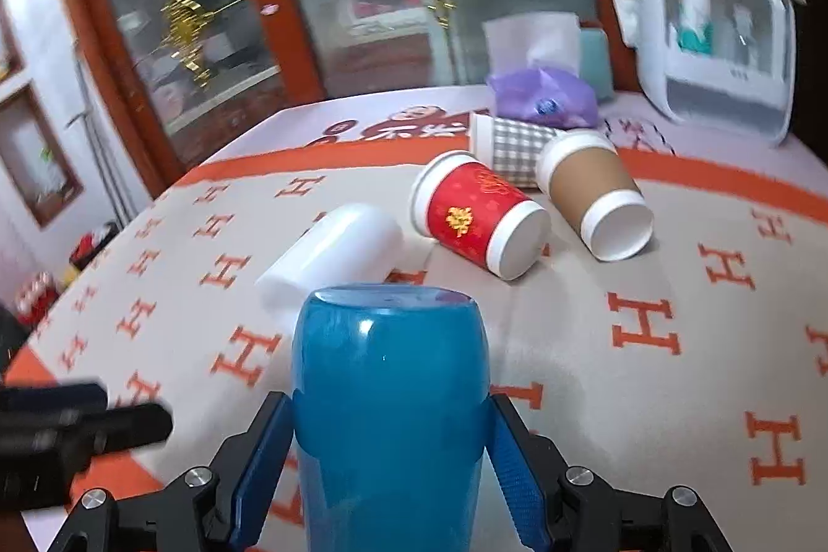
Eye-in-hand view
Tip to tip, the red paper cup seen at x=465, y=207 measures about 101 millimetres.
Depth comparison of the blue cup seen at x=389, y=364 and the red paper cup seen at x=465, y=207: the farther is the red paper cup.
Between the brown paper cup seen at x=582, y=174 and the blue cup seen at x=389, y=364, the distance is 230 millimetres.
